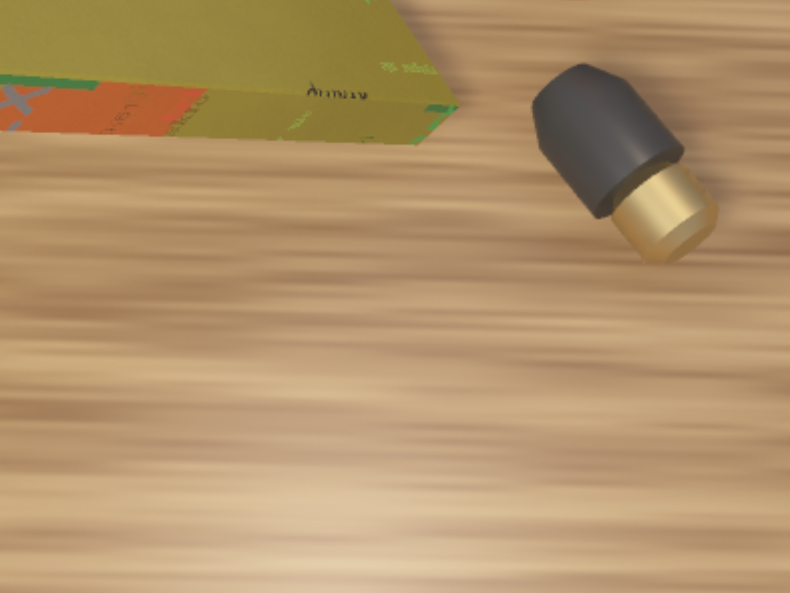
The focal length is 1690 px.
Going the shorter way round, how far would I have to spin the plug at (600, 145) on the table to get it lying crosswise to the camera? Around 55 degrees
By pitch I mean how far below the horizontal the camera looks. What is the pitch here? Around 66 degrees
